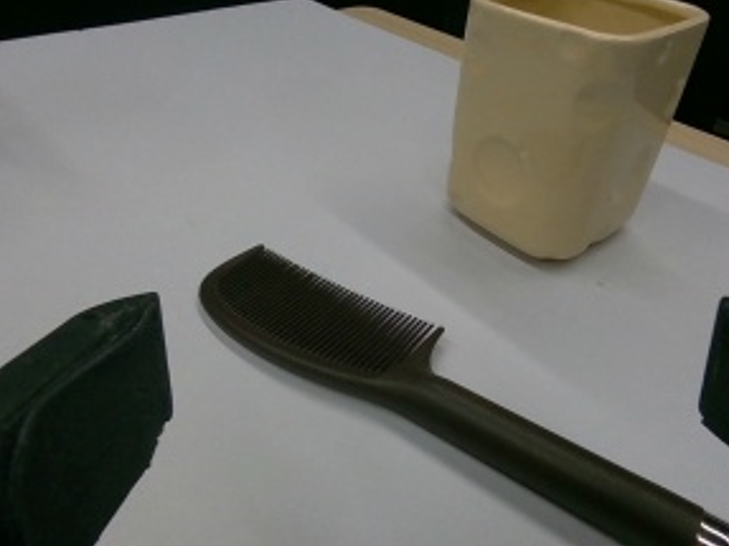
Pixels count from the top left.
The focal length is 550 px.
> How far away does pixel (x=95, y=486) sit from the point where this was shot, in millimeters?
68 millimeters
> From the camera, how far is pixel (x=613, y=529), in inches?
6.3 inches
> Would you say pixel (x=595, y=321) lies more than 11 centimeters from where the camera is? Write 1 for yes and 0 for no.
1
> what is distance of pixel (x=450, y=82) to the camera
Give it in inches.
17.7 inches
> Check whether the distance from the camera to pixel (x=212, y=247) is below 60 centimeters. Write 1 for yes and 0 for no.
1
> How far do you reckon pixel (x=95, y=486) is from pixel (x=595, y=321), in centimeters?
21.7 centimeters
